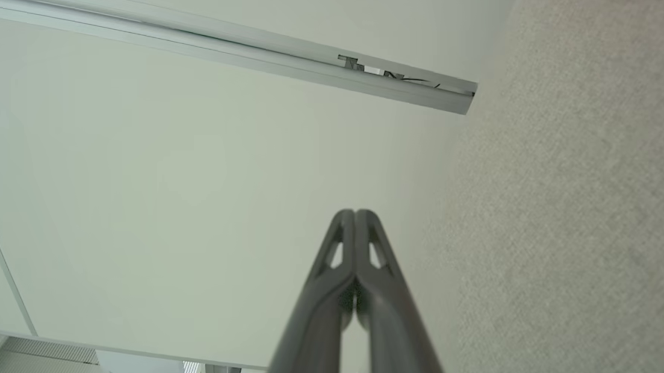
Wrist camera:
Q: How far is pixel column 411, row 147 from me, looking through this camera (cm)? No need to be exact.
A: about 72 cm
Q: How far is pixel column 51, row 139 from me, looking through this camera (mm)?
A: about 763 mm
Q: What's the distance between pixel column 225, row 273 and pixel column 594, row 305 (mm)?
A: about 900 mm
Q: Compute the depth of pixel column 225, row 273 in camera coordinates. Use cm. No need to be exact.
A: about 95 cm
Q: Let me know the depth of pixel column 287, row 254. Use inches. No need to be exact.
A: about 36 in
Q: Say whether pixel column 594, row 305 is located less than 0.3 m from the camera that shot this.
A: yes
